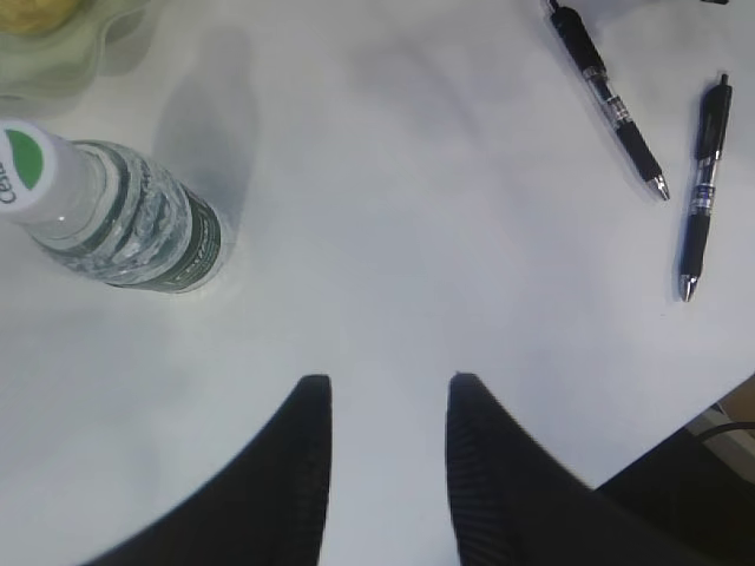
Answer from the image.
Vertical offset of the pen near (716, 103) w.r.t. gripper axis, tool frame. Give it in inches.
up by 1.3 in

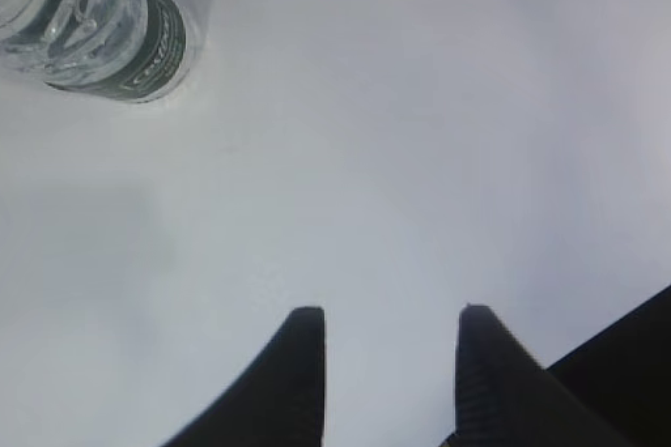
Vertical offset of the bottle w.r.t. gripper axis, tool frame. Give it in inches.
up by 2.0 in

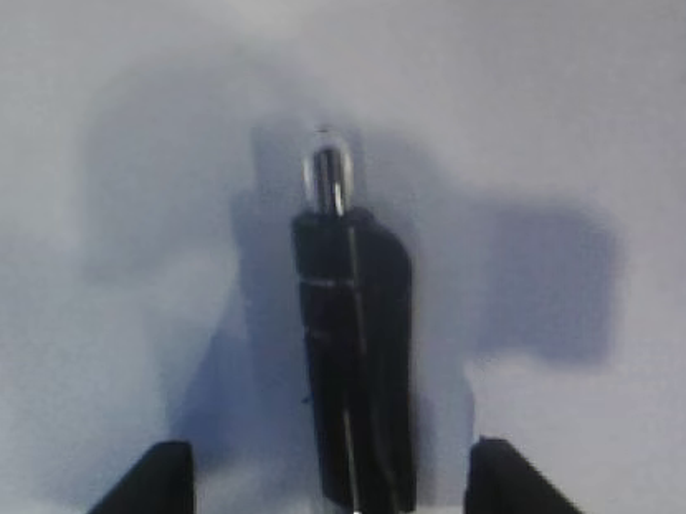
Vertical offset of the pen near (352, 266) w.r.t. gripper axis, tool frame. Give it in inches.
up by 1.4 in

